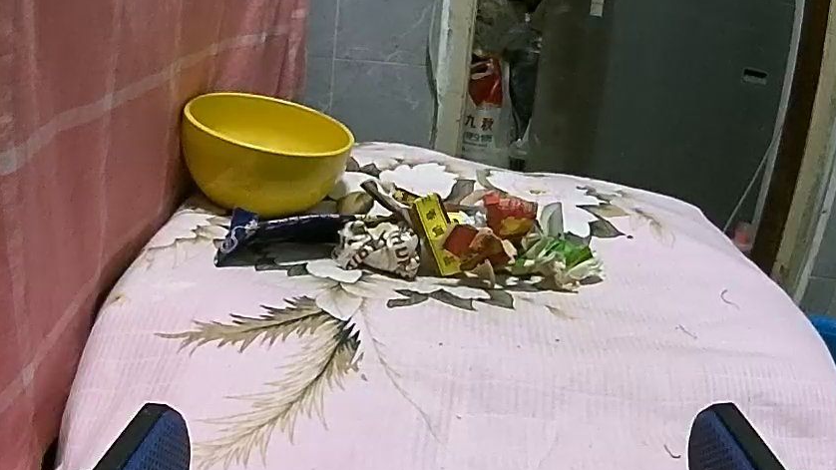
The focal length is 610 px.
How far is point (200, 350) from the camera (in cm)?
28.4
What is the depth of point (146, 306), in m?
0.311
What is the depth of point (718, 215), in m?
1.403
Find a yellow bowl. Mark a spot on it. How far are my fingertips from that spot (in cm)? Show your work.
Where the fingertips would meet: at (431, 396), depth ≈ 13.1 cm
Yellow bowl: at (270, 157), depth ≈ 41.0 cm
Ahead = object depth - fingertip depth = 41.0 - 13.1 = 27.9 cm
Right of the fingertips ≈ -11.1 cm
Down from the fingertips ≈ -9.0 cm
Distance = √(ahead² + right² + down²) = √(27.9² + (-11.1)² + (-9.0)²) = 31.3 cm
